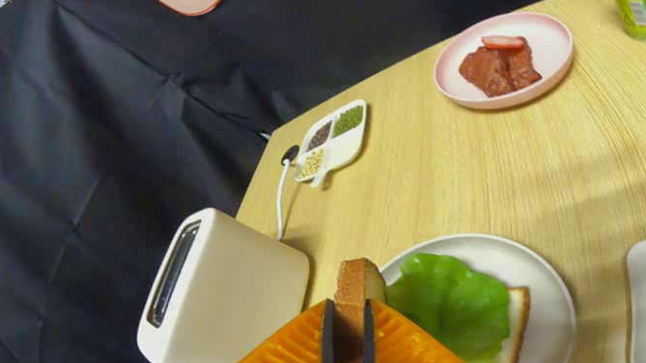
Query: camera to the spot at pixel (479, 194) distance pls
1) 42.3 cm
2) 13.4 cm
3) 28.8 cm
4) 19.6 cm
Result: 3
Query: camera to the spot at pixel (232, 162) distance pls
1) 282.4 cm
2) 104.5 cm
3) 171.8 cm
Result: 2
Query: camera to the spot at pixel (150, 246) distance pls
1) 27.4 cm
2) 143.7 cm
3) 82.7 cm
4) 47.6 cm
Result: 3
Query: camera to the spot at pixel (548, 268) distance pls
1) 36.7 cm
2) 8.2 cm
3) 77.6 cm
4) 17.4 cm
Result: 4
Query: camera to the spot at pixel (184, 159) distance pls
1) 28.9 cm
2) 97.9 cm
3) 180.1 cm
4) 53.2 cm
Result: 2
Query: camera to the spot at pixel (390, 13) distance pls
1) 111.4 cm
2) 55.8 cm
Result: 2
